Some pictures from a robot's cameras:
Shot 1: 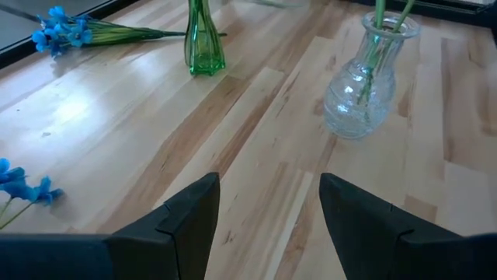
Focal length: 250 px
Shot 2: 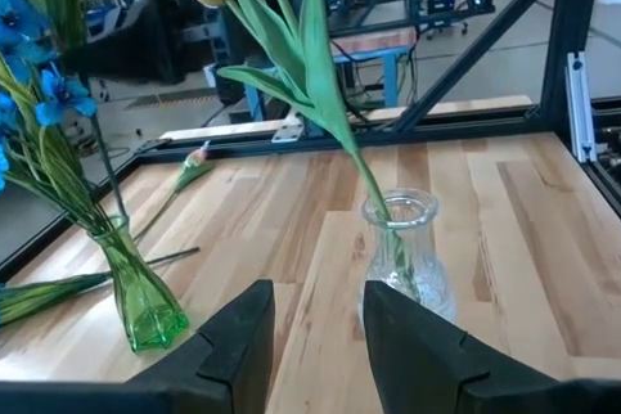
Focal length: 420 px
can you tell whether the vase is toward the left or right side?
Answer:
Right
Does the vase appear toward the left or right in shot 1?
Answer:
Right
